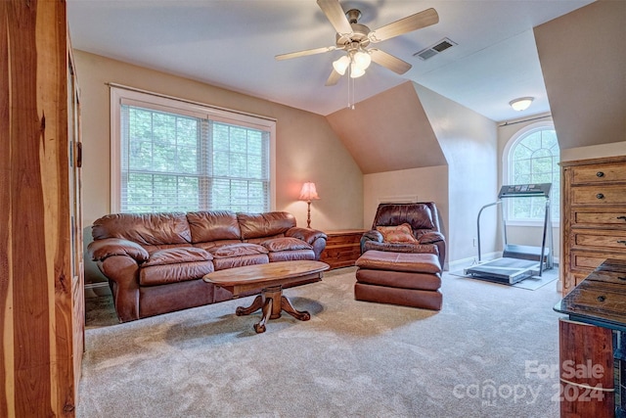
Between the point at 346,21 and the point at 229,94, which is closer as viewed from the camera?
the point at 346,21

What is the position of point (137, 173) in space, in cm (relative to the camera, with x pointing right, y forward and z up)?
(-215, 350, 43)

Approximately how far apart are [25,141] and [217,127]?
10.6 feet

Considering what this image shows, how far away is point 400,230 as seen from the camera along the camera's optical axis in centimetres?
411

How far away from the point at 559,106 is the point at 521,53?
2.40 ft

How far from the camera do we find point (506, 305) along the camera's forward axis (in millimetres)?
2873

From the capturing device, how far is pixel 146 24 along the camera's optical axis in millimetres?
2676

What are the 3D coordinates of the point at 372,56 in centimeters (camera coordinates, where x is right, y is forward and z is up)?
(53, 258, 138)

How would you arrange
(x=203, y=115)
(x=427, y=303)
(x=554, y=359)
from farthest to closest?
(x=203, y=115)
(x=427, y=303)
(x=554, y=359)

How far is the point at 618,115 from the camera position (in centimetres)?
294

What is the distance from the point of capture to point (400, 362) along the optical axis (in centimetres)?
182

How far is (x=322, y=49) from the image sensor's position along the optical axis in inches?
94.1

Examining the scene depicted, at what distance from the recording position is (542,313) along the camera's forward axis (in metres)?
2.64

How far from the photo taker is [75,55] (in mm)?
3084

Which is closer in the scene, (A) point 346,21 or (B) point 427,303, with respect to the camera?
(A) point 346,21

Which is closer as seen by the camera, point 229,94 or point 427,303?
point 427,303

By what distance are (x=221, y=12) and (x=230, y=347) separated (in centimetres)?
273

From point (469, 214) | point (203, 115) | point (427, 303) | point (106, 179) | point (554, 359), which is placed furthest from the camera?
point (469, 214)

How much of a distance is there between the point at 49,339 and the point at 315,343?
4.99ft

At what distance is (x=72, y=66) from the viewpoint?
1592mm

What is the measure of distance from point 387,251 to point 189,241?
242cm

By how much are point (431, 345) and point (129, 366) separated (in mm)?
2023

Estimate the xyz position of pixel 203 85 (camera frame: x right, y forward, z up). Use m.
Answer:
(-1.51, 3.95, 1.70)
